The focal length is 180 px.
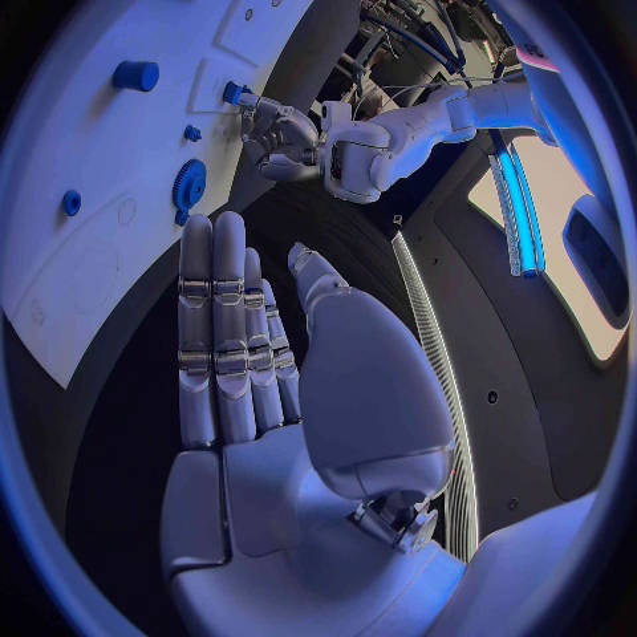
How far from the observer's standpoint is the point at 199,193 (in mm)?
179

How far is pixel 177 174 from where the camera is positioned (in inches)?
5.53

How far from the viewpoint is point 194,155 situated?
0.495ft

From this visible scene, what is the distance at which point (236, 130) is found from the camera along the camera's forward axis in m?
0.198
